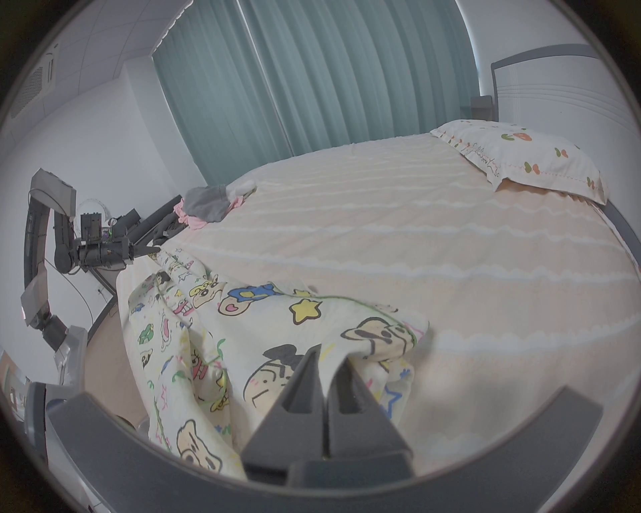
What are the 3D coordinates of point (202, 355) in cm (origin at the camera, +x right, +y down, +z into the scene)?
(-13.8, 11.5, 16.1)

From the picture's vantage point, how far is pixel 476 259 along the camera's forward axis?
0.495ft

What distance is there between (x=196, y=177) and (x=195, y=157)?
0.303 meters

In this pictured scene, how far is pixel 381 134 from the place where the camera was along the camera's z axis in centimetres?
115.6

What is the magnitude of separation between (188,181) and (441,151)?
2.853 m

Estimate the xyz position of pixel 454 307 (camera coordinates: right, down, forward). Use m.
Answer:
(0.120, 0.045, 0.127)

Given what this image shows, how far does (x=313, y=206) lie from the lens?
1.212ft

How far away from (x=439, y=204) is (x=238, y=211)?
56.4 centimetres

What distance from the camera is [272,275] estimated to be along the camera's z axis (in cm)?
23.9

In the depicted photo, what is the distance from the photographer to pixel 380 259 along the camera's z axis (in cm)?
19.9

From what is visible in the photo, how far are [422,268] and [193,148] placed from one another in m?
2.923

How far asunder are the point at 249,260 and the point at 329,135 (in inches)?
58.08

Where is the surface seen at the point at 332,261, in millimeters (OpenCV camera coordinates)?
(16, 6, 222)

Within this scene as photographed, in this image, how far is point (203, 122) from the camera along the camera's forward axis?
4.943 ft

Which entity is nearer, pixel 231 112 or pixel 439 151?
pixel 439 151

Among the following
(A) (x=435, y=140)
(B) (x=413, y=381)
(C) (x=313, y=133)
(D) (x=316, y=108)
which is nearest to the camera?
(B) (x=413, y=381)

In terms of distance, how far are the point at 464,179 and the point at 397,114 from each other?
3.927 ft

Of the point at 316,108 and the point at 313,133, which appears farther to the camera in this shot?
the point at 313,133

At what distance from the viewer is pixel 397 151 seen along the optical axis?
0.585 m

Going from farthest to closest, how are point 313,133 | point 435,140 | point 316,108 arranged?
point 313,133, point 316,108, point 435,140

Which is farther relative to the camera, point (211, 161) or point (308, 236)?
point (211, 161)

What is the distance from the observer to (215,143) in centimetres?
168.6

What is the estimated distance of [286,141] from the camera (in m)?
1.454
